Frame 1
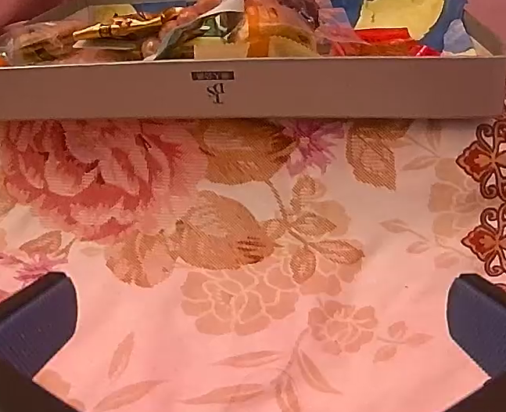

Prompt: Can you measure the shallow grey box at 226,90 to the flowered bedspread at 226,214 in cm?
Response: 7.3

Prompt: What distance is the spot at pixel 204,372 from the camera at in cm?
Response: 25.3

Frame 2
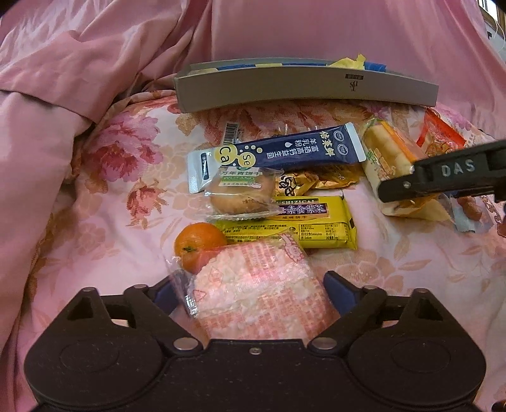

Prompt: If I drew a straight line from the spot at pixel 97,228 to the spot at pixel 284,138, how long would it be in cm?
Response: 20.0

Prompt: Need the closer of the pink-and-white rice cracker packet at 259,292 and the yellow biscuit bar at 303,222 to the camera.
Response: pink-and-white rice cracker packet

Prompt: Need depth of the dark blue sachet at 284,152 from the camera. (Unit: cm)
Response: 21.4

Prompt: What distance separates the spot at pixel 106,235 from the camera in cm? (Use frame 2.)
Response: 18.3

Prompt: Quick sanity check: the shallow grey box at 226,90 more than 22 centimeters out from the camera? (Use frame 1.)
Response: yes

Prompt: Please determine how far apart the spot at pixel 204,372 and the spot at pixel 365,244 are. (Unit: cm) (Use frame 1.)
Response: 11.7

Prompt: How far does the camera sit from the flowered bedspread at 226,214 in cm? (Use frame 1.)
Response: 34.0

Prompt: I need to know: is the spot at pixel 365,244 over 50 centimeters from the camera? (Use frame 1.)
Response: no

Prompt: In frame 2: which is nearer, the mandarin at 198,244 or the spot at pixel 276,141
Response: mandarin at 198,244

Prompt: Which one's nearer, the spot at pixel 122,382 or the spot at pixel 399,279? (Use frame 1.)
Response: spot at pixel 122,382

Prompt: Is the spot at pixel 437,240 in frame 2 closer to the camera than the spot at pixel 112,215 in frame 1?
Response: yes

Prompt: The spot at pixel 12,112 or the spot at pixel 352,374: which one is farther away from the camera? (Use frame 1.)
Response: spot at pixel 12,112

